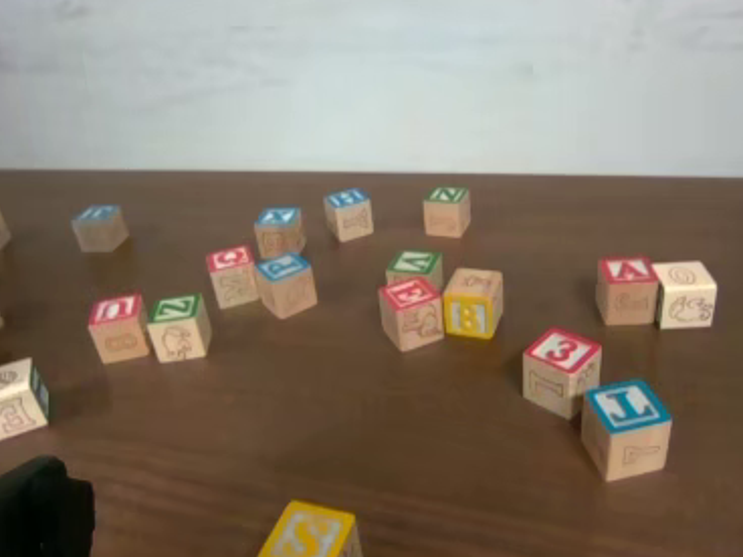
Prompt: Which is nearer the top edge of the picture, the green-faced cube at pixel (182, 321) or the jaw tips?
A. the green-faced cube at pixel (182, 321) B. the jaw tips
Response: A

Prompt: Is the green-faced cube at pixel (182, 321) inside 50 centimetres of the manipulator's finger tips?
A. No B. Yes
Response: B

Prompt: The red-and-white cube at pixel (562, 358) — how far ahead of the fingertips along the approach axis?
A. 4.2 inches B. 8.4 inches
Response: B

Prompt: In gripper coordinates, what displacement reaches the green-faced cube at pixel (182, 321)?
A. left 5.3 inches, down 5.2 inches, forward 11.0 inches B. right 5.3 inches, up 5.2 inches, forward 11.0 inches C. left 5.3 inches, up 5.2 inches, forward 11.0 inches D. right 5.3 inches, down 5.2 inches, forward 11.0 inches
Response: A

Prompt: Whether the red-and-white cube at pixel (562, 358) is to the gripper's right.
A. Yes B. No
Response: A

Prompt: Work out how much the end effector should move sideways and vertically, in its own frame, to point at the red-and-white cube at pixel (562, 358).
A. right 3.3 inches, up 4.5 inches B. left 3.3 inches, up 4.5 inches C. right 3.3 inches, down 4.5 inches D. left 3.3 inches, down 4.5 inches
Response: C

